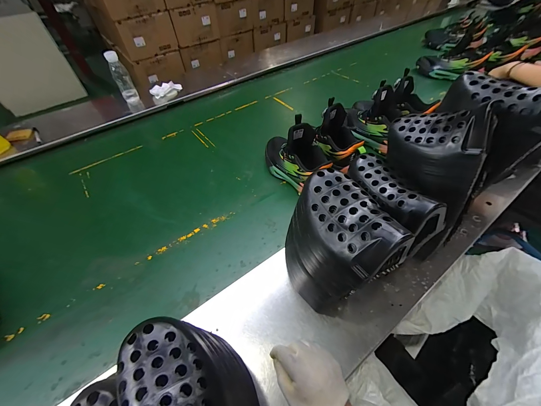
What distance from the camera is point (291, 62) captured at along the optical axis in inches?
47.69

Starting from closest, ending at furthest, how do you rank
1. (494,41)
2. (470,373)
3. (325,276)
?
(325,276) < (470,373) < (494,41)

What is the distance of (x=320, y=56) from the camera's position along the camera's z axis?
1268 mm

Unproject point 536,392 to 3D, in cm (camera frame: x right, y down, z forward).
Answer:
(42.8, 30.4, 37.8)

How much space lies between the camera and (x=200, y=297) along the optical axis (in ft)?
1.566

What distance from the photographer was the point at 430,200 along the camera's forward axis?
29.4 cm

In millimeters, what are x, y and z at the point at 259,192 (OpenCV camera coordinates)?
(-32, -28, 656)

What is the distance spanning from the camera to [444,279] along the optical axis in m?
0.554

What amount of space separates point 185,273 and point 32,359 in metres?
0.285

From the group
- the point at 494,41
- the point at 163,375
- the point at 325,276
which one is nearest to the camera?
the point at 163,375

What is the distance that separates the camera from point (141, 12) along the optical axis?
1.958 meters

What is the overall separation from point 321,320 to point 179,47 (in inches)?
109.14

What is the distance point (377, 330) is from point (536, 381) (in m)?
0.267

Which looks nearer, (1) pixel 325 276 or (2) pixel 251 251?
(1) pixel 325 276

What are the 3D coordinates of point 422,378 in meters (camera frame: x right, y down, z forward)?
(0.348, 0.400, 0.537)

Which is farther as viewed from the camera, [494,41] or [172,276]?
[494,41]

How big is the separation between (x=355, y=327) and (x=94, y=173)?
33.16 inches

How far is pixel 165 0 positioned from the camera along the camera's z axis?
2.036 metres

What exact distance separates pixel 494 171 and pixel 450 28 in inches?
53.54

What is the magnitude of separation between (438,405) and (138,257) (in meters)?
0.704

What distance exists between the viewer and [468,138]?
1.001ft

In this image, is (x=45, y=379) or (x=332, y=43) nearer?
(x=45, y=379)

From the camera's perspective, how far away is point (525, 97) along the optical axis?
0.296 m
